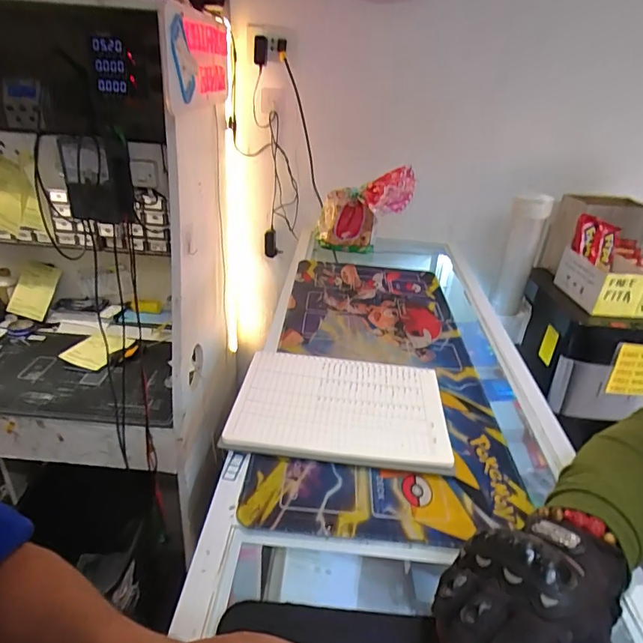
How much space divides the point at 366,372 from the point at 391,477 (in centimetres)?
17.1

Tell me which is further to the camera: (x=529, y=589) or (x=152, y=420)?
(x=152, y=420)

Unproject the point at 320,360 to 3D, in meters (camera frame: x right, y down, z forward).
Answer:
(-0.002, 0.056, 0.664)

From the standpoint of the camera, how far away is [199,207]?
90.9 cm

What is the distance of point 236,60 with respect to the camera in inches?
35.11

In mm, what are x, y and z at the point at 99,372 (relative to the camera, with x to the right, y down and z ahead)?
(-492, 114, 1041)

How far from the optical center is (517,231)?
1.064 m

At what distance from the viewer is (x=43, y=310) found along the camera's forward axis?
1.204 meters

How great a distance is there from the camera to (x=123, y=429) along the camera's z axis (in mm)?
927

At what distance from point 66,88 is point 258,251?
523mm

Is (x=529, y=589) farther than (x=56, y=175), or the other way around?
(x=56, y=175)

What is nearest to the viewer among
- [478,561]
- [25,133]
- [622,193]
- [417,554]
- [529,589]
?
[529,589]

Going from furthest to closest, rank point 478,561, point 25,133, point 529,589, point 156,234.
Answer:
point 156,234 > point 25,133 > point 478,561 > point 529,589

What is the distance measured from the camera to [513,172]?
1022mm

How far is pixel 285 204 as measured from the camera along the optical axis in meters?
1.129

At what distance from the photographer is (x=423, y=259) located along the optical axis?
121.5 centimetres

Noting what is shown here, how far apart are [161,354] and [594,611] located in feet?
3.253

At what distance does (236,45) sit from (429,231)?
0.578 m

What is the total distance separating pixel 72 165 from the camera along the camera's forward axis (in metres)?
0.805

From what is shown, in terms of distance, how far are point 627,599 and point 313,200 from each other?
2.998 ft

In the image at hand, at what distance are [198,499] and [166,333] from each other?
420 millimetres

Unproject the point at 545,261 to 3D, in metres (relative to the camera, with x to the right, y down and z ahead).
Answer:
(0.586, -0.156, 1.231)

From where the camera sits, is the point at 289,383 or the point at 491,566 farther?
the point at 289,383
